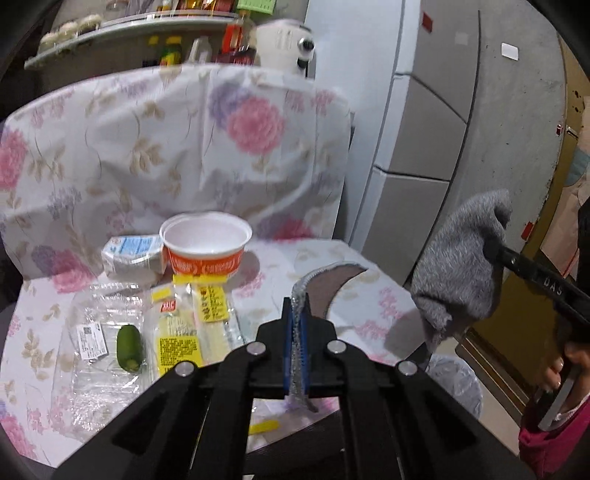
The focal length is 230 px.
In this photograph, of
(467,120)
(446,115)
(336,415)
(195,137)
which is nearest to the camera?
(336,415)

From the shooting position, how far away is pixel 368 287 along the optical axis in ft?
1.24

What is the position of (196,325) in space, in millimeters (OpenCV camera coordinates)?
(-117, 91, 242)

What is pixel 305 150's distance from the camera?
1.369 feet

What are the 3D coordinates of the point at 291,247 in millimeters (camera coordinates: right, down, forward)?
(-6, -4, 469)

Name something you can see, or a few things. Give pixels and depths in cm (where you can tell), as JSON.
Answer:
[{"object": "small milk carton", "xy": [128, 255], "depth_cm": 27.3}, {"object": "orange-and-white paper bowl", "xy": [204, 246]}, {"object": "flowered seat", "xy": [287, 266], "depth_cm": 41.6}, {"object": "flowered backrest cover", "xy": [165, 147], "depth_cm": 29.1}, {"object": "clear bag", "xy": [455, 380]}]

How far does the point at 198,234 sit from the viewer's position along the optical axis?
14.58 inches

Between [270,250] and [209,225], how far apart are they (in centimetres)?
13.3

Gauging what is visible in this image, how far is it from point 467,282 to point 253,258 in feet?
1.16

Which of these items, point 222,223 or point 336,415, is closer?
point 336,415

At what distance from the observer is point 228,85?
312mm

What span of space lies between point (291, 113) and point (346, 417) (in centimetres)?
45.3

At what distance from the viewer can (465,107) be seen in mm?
540

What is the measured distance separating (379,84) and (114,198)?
64.5cm

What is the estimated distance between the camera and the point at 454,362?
0.46 meters

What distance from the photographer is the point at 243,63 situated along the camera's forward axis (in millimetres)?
446

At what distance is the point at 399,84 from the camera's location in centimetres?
40.1

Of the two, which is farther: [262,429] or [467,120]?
[467,120]
